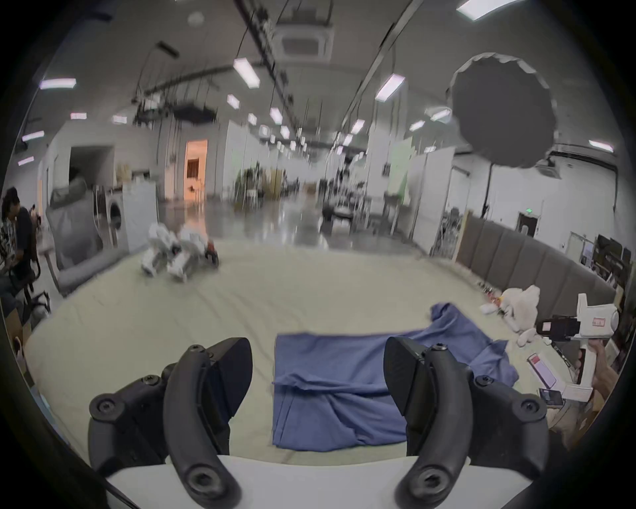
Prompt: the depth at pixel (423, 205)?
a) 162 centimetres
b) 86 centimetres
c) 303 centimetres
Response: c)

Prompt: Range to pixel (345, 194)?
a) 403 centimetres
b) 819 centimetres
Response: a)

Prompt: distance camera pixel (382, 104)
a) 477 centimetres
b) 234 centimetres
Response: a)

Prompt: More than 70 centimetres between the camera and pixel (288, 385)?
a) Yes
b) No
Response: b)

